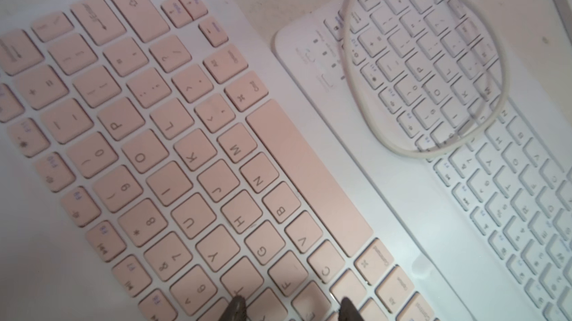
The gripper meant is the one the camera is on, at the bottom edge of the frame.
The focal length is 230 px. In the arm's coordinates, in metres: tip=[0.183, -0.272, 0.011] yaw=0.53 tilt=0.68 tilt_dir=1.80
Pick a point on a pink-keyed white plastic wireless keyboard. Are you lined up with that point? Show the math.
Pink-keyed white plastic wireless keyboard: pixel (174, 157)
Spot straight below the gripper: (288, 307)
Offset right in the image ≈ -0.051 m
Offset up in the image ≈ 0.061 m
Image right, in the arm's axes = (cos(yaw), sin(yaw)) = (cos(0.53), sin(0.53)) = (0.863, 0.506)
Image up, in the arm's axes = (-sin(yaw), cos(yaw)) = (-0.506, 0.863)
Move = offset right × image right + offset up × image up = -0.051 × (0.863, 0.506) + 0.061 × (-0.506, 0.863) = (-0.075, 0.027) m
Goal = tip + move = (0.183, -0.272) + (-0.075, 0.027) = (0.108, -0.245) m
Length of the move = √((-0.075)² + 0.027²) = 0.080 m
Lined up (within 0.02 m)? 0.080 ≥ 0.02, so no
